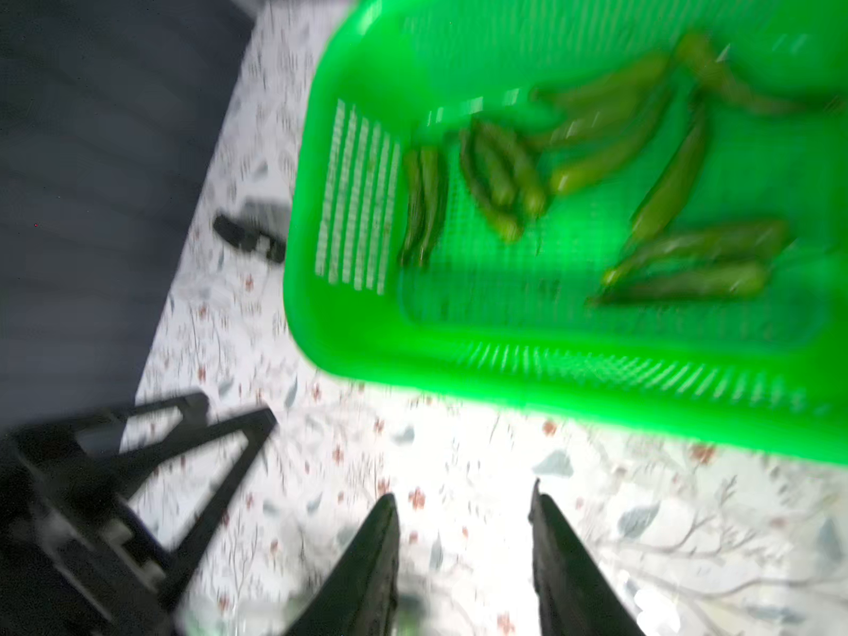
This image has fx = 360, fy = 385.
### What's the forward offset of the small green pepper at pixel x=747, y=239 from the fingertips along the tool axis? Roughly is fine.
Close to 151 mm.

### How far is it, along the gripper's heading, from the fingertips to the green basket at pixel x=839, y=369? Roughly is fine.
Looks like 95 mm.

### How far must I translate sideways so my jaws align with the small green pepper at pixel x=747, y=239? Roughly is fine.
It comes to 168 mm to the right.

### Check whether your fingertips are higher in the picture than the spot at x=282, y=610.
Yes.

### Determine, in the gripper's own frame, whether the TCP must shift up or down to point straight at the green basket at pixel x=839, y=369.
It's down in the gripper's frame.

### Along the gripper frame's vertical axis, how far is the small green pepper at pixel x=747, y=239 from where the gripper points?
You'd move 28 mm up.

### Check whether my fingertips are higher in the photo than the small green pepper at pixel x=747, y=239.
No.

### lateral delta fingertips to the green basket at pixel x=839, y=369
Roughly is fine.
That's 195 mm to the right.

